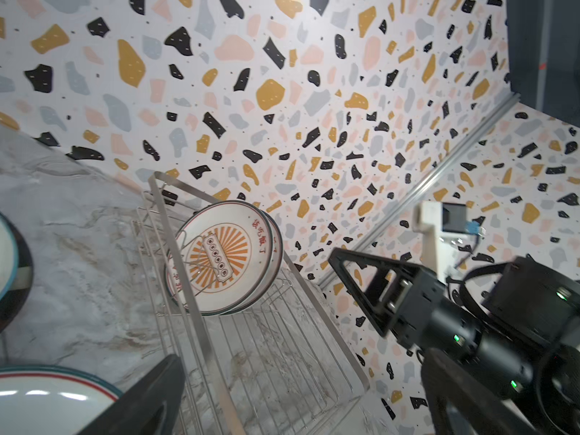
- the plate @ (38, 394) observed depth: 19 cm
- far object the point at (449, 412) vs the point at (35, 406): the point at (35, 406)
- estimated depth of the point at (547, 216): 68 cm
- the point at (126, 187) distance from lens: 51 cm
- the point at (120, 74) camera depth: 45 cm
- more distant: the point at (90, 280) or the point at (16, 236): the point at (90, 280)
